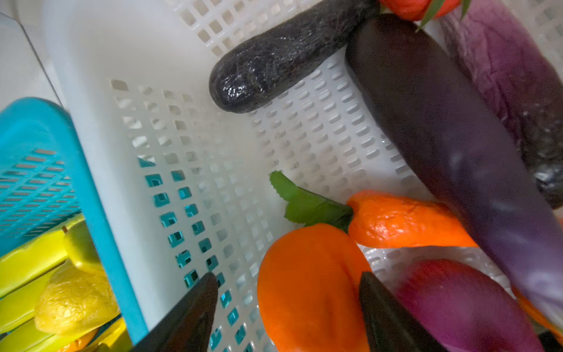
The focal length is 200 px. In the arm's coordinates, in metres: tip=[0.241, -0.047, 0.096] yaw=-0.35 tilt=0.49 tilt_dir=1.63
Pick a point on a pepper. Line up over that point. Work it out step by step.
Pepper: at (311, 298)
Where the gripper would land: (286, 283)
Error right in the picture ≈ 0.012 m
Error up in the picture ≈ -0.002 m
Picture right, in the arm's axes = (cos(yaw), sin(yaw)) = (cos(-0.35), sin(-0.35)) = (0.939, -0.343)
Picture up, in the arm's axes = (-sin(yaw), cos(yaw)) = (0.343, 0.939)
Move = error right · picture right + error up · picture up = 0.012 · (0.939, -0.343) + (-0.002) · (0.343, 0.939) = (0.011, -0.006) m
Goal = tip + move = (0.241, -0.047) + (0.011, -0.006) = (0.252, -0.053) m
Distance to move = √(0.011² + (-0.006)²) = 0.013 m
Lined up to begin with (within 0.02 m)? 0.013 < 0.02, so yes
